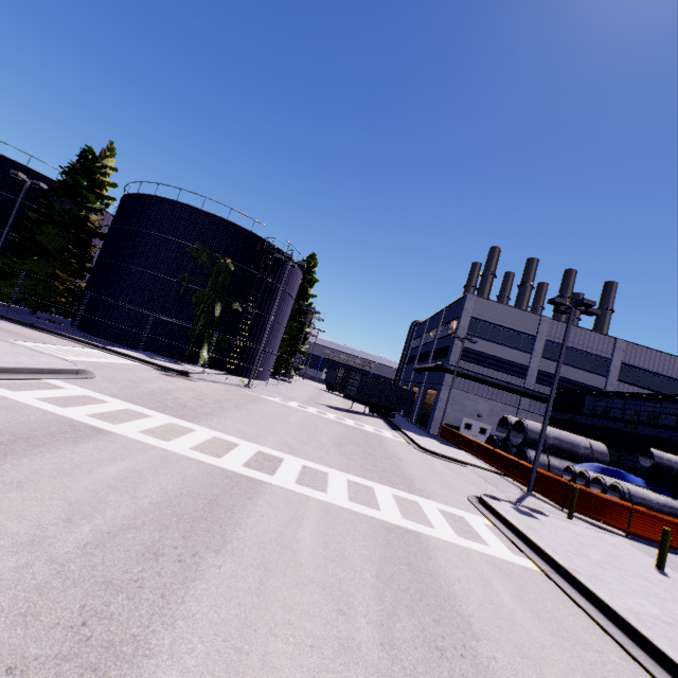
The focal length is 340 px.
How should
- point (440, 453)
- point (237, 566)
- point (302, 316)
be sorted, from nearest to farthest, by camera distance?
1. point (237, 566)
2. point (440, 453)
3. point (302, 316)

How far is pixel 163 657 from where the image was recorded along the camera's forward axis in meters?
3.04

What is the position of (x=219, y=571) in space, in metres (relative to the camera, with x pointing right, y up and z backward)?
(-1.54, -3.01, -4.39)

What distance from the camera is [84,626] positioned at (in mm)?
3094

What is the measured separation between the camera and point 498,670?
13.8 feet

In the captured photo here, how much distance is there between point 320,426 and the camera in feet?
59.9

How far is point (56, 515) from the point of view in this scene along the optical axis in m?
4.48

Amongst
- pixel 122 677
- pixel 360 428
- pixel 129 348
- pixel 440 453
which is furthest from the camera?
pixel 129 348

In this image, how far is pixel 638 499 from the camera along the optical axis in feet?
51.8

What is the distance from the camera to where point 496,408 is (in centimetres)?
3462

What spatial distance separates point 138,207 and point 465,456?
31791mm

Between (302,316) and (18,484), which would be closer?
(18,484)

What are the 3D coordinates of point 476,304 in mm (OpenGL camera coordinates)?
(14480, 3634, -35781)

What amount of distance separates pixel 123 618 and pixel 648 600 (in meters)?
10.1

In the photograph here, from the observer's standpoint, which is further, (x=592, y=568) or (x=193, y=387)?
(x=193, y=387)

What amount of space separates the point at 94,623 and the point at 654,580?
1247 cm

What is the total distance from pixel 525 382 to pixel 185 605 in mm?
37366

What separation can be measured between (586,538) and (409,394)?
27.3 m

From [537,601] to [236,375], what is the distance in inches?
1062

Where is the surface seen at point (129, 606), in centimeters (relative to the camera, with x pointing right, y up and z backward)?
(-213, -272, -345)

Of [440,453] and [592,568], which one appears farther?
[440,453]

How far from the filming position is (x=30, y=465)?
548 centimetres

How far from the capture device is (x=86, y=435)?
7352mm
